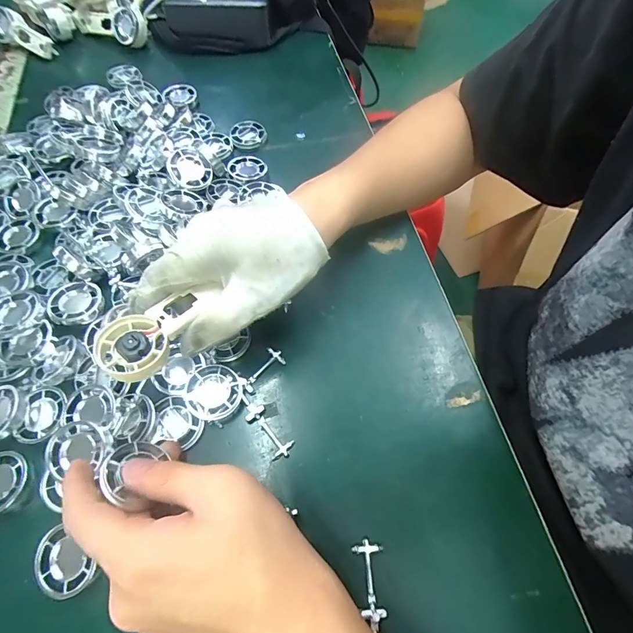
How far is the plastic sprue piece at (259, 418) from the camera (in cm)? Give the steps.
Edge pixels: (244, 394), (286, 457)
True size ≈ 5.3 cm
Apparent size = √((286 - 244)² + (457 - 394)²) = 76 px
Focal length ≈ 380 px
Distance = focal length · true size / apparent size = 380 · 5.3 / 76 = 26.5 cm
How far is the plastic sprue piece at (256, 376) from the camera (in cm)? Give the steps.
Edge pixels: (242, 385), (281, 352)
True size ≈ 3.9 cm
Apparent size = √((281 - 242)² + (385 - 352)²) = 51 px
Distance = focal length · true size / apparent size = 380 · 3.9 / 51 = 29.1 cm
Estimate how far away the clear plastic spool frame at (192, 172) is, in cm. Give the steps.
Edge pixels: (166, 169), (212, 169)
True size ≈ 4.3 cm
Apparent size = 212 - 166 = 46 px
Distance = focal length · true size / apparent size = 380 · 4.3 / 46 = 35.5 cm
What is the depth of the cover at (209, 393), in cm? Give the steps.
Edge pixels: (183, 394), (243, 394)
True size ≈ 4.2 cm
Apparent size = 243 - 183 = 60 px
Distance = focal length · true size / apparent size = 380 · 4.2 / 60 = 26.6 cm
